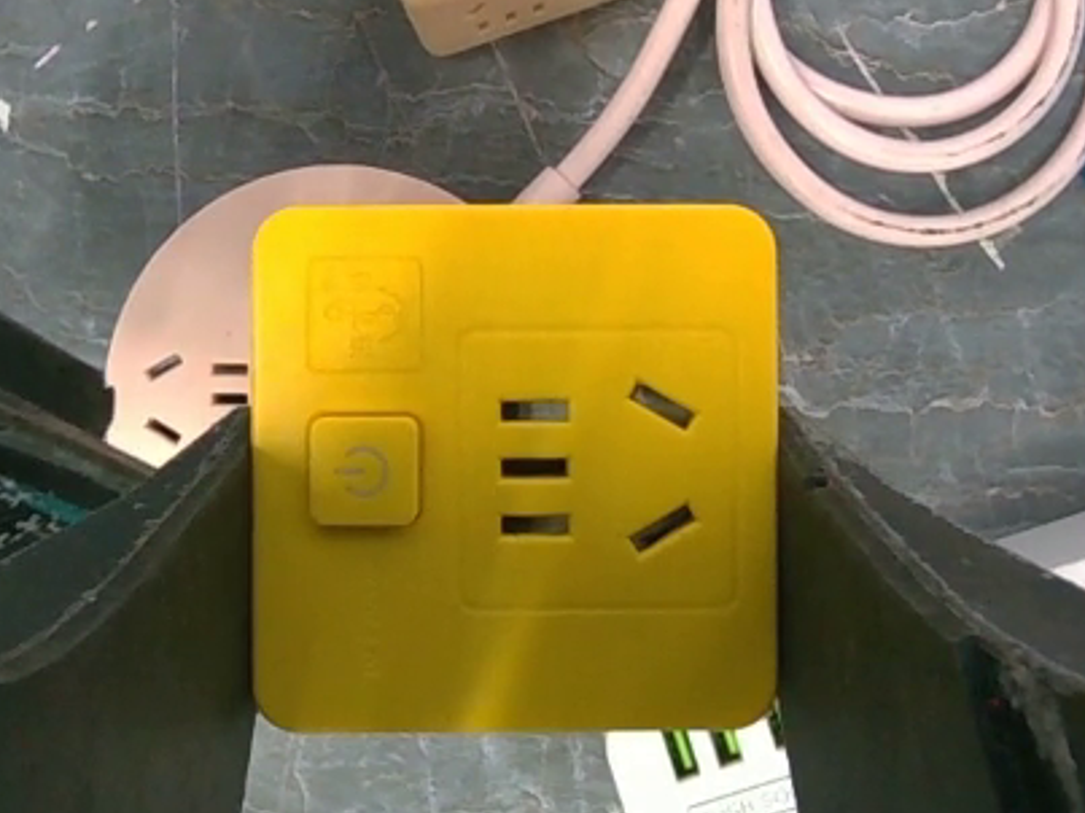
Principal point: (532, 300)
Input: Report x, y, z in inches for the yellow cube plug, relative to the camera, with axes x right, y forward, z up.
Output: -0.1, 5.1, 0.1
